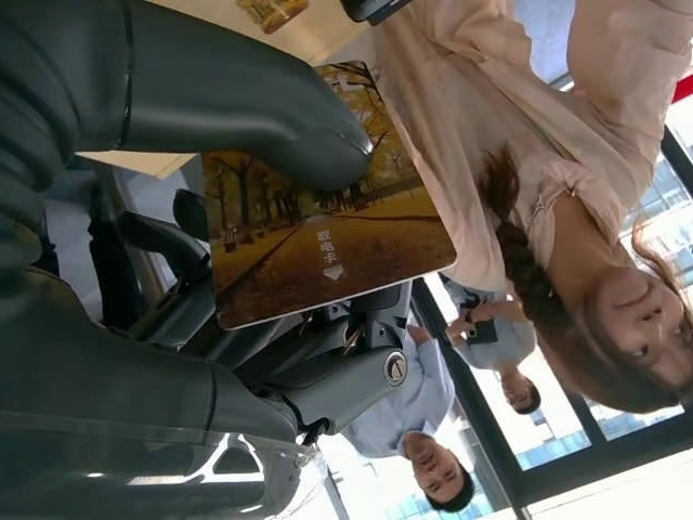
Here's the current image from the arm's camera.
| Distance (the spot at pixel (671, 174), the spot at pixel (497, 485)) (feet) | 8 |
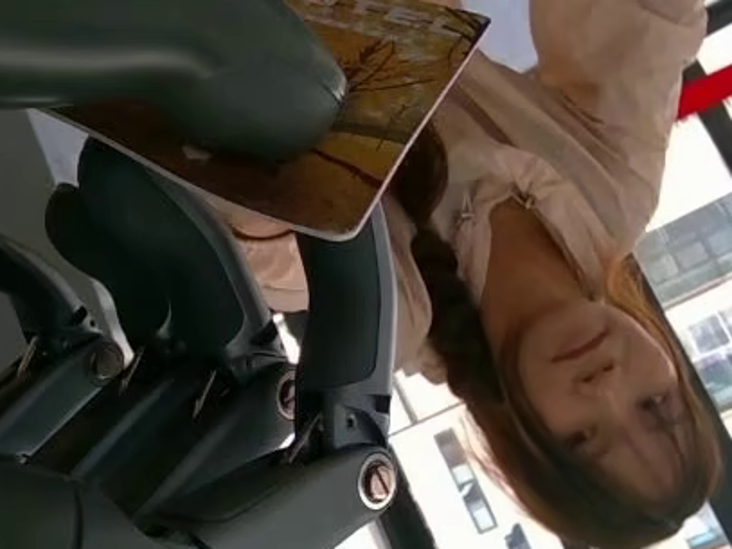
| Distance (the spot at pixel (725, 360), the spot at pixel (9, 193)) (feet) | 9 |
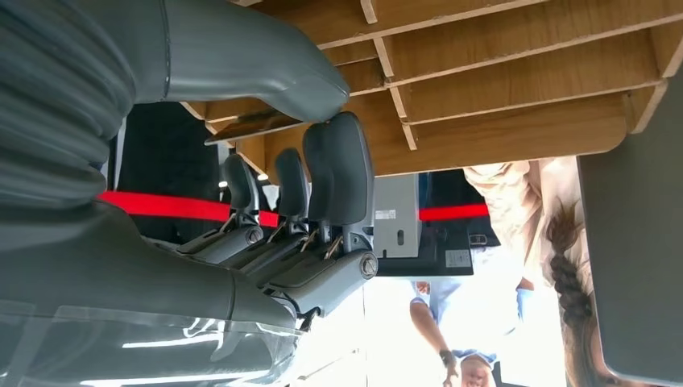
| Distance (the spot at pixel (548, 64), the spot at pixel (563, 289)) (feet) | 2 |
